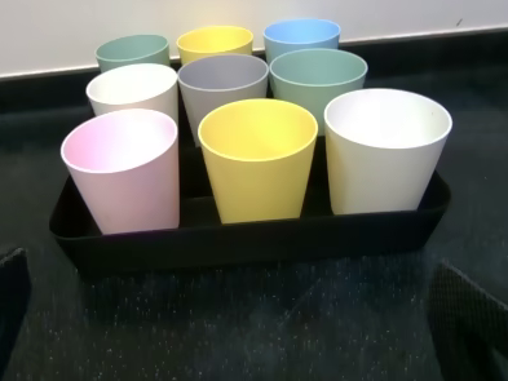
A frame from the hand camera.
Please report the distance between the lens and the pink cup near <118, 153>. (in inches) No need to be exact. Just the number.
14
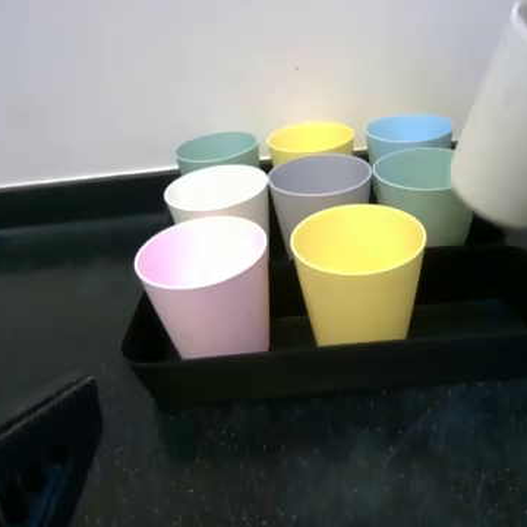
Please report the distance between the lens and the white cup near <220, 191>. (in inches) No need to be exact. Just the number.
17
